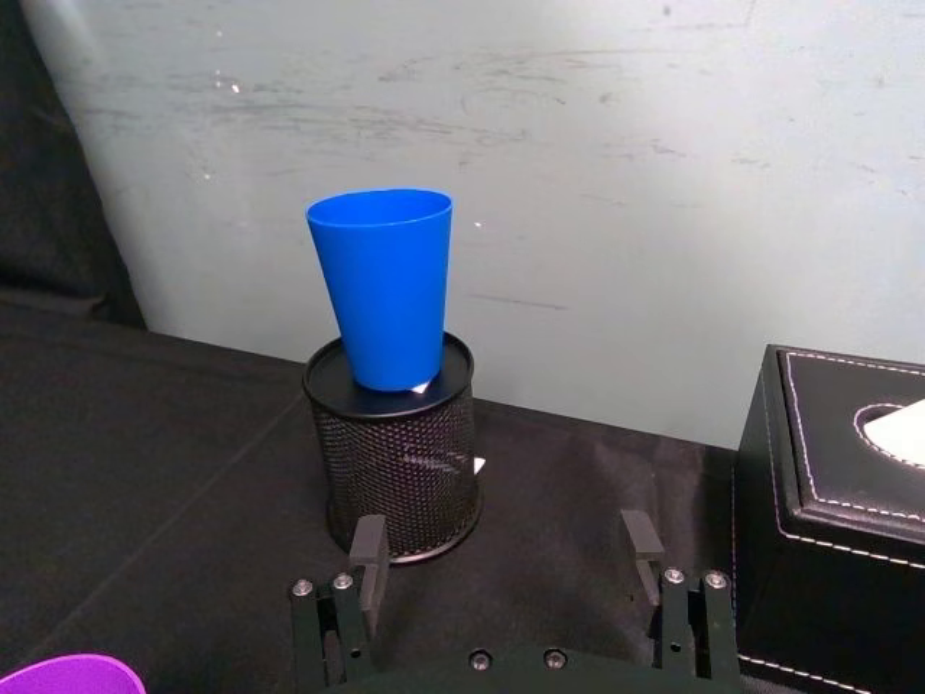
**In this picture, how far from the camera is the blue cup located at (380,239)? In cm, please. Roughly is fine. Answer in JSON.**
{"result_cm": 22}

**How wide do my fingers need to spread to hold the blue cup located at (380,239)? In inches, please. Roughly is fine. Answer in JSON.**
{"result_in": 2}

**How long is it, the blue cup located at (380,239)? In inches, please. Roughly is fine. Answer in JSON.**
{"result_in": 4}

